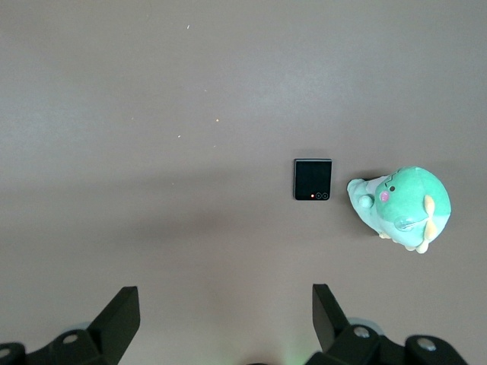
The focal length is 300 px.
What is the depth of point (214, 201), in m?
0.610
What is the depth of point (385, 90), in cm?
55.8
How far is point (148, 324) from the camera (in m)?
0.671
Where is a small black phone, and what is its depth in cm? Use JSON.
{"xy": [312, 171], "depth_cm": 58.4}
